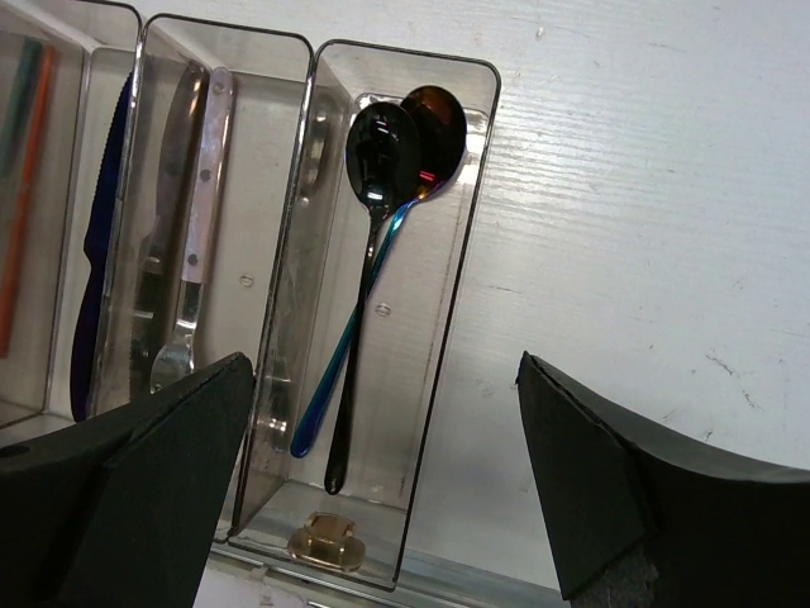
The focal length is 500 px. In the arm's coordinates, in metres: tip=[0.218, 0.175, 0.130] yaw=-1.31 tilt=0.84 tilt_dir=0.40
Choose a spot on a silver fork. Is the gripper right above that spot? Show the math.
Silver fork: at (172, 364)
Where the gripper would land: (429, 329)
Offset right in the picture ≈ -0.140 m
Offset up in the picture ≈ -0.022 m
Picture right, in the arm's axes = (cos(yaw), sin(yaw)) = (cos(-1.31), sin(-1.31)) = (0.258, -0.966)
Picture up, in the arm's axes = (-sin(yaw), cos(yaw)) = (0.966, 0.258)
Move = offset right × picture right + offset up × picture up = -0.140 × (0.258, -0.966) + (-0.022) × (0.966, 0.258) = (-0.057, 0.130) m
Goal = tip + move = (0.218, 0.175) + (-0.057, 0.130) = (0.161, 0.305) m
Length of the move = √((-0.057)² + 0.130²) = 0.142 m
Lined up (within 0.02 m)? 0.142 ≥ 0.02, so no
